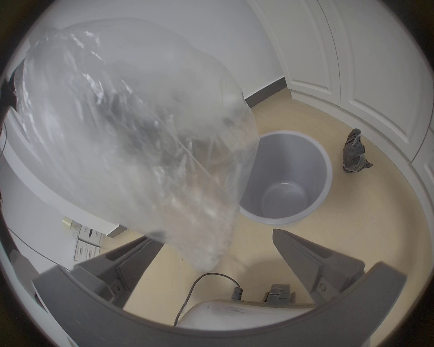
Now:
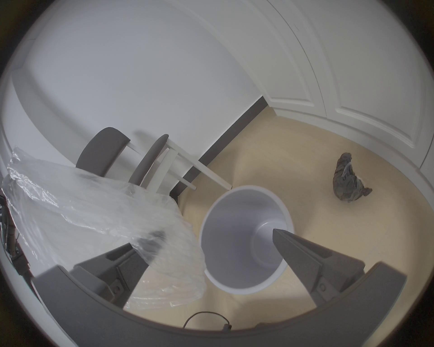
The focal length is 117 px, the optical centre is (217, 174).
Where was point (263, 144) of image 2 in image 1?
[277, 119]
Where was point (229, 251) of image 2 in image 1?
[248, 201]
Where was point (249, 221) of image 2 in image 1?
[266, 177]
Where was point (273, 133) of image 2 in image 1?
[287, 112]
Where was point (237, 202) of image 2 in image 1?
[264, 150]
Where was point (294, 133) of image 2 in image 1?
[308, 115]
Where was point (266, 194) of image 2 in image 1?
[300, 137]
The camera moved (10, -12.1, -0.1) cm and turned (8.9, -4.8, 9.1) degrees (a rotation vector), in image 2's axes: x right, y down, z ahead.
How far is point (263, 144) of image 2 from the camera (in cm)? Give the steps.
In image 1: (277, 119)
Lens distortion: too large to triangulate
Depth by eye: about 64.8 cm
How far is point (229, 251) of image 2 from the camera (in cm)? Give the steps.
In image 1: (248, 201)
Lens distortion: too large to triangulate
Depth by eye: about 31.8 cm
